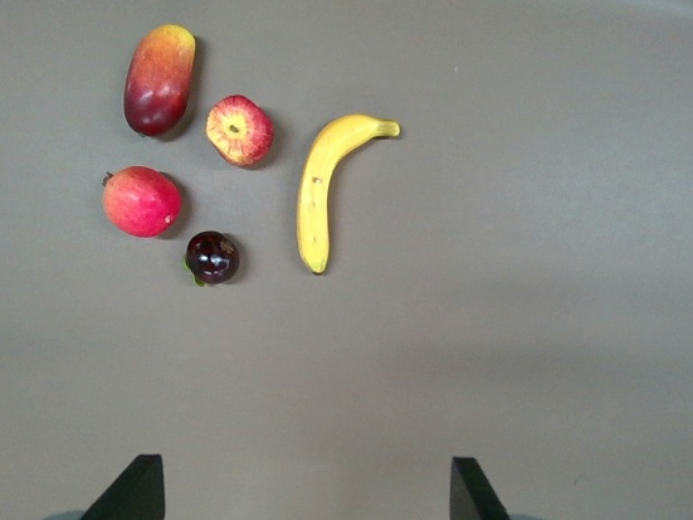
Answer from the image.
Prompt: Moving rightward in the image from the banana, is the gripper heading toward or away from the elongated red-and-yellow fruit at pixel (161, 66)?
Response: away from

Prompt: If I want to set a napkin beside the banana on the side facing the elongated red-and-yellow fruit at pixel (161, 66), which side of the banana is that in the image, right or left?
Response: left

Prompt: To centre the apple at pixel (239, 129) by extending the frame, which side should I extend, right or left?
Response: left

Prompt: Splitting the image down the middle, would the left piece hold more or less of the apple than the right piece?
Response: more

